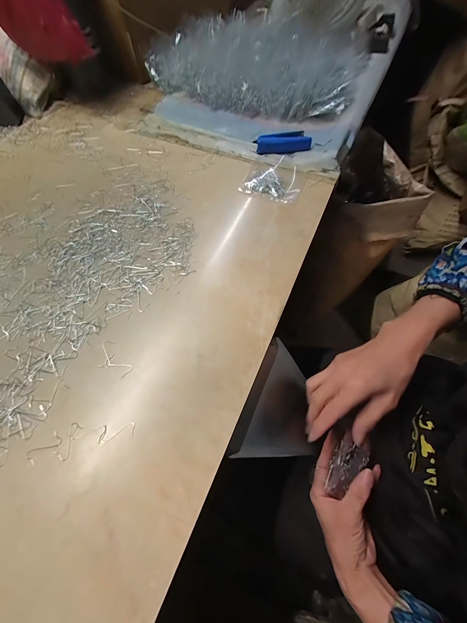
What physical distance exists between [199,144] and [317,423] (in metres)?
0.520

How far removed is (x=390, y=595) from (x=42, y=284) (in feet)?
1.837

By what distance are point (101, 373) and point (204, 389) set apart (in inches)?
4.90

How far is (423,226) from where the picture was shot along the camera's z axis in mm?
1007

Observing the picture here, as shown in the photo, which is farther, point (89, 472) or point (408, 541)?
point (408, 541)

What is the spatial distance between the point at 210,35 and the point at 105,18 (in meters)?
0.220

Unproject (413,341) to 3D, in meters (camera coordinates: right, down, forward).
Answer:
(0.201, 0.033, 0.282)

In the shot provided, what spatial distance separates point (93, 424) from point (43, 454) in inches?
2.12

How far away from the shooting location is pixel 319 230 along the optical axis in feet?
2.237

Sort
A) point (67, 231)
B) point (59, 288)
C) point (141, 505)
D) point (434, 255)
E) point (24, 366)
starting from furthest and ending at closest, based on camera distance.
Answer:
point (434, 255)
point (67, 231)
point (59, 288)
point (24, 366)
point (141, 505)

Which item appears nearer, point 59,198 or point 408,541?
point 408,541

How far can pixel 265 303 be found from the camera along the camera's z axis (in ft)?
1.107

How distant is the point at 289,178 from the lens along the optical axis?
0.438 metres

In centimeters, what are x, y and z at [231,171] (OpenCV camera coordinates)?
(-0.4, -25.1, 45.3)

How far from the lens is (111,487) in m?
0.254

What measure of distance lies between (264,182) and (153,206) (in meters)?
0.189

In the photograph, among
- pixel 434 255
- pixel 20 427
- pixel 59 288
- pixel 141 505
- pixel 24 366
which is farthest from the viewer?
pixel 434 255

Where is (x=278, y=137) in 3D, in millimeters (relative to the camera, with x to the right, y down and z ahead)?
(82, -316, 459)

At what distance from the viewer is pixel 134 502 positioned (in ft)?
0.814

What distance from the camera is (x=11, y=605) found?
0.218 meters

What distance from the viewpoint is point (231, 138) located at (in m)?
0.510

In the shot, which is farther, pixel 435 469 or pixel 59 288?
pixel 59 288

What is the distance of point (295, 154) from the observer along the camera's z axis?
46.5cm
